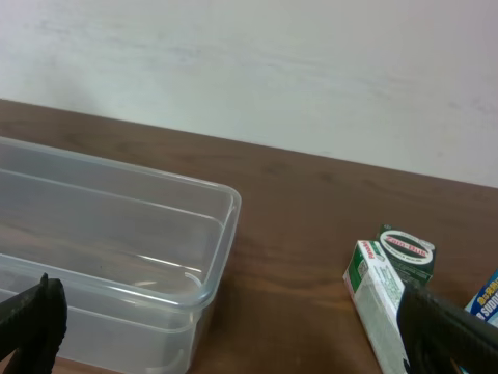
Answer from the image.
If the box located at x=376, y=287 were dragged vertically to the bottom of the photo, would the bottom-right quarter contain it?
yes

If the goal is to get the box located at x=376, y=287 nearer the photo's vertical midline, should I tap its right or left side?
right

